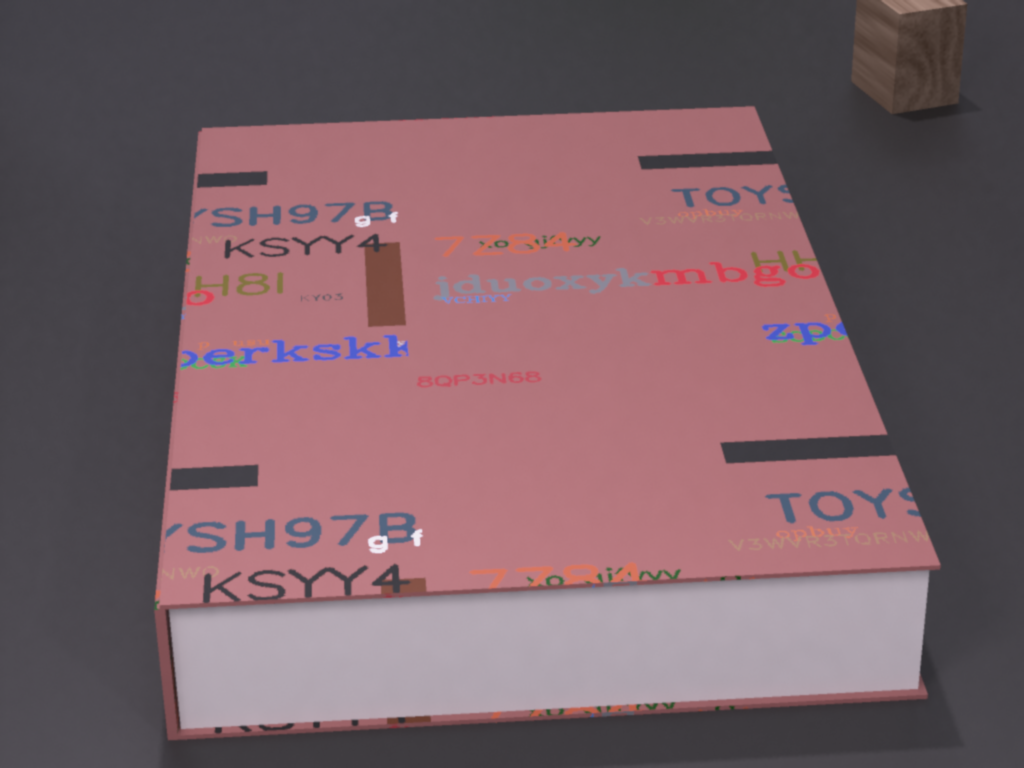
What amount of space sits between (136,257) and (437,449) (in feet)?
0.576

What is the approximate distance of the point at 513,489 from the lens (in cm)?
47.8

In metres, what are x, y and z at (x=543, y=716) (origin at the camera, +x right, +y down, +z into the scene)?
(0.006, 0.065, 0.465)

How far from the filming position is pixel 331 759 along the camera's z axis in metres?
0.455

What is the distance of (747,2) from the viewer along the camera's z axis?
0.794 metres

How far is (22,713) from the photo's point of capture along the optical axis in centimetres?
46.8

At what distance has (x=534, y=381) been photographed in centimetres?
51.5

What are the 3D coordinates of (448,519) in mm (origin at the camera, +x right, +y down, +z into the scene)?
(-13, 27, 469)

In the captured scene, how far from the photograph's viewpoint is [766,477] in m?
0.481

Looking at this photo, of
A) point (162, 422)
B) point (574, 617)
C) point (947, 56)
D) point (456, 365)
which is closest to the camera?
point (574, 617)

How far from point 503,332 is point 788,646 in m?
0.110

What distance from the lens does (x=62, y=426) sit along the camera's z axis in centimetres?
56.2

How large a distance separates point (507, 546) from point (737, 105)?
293 millimetres

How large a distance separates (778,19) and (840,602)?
0.361 metres

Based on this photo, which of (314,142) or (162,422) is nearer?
(162,422)

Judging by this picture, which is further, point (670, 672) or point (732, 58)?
point (732, 58)

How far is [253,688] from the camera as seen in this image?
0.458 metres
